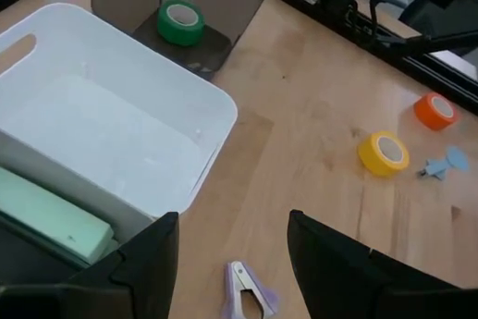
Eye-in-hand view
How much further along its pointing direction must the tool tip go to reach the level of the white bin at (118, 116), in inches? 8.8 in
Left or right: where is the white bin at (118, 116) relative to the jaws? left
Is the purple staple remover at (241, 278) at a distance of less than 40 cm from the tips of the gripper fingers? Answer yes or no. yes
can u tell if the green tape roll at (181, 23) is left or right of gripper left
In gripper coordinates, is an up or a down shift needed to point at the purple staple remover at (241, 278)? down
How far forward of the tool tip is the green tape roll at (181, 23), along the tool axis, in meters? 0.328 m
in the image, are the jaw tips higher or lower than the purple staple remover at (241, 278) higher
